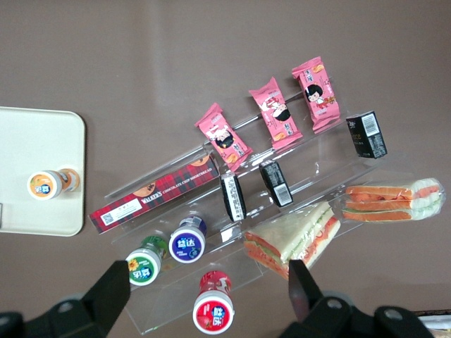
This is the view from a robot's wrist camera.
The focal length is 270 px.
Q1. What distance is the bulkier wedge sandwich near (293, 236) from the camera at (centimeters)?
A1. 35.8 centimeters

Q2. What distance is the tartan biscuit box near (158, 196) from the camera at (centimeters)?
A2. 46.9 centimeters

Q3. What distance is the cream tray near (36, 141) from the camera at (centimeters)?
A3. 56.5 centimeters

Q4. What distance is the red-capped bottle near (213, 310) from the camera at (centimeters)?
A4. 36.5 centimeters

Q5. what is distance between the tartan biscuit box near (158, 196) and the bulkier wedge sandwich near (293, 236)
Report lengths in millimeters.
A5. 238 millimeters

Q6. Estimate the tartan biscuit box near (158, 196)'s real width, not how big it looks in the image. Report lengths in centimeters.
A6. 4.2 centimeters

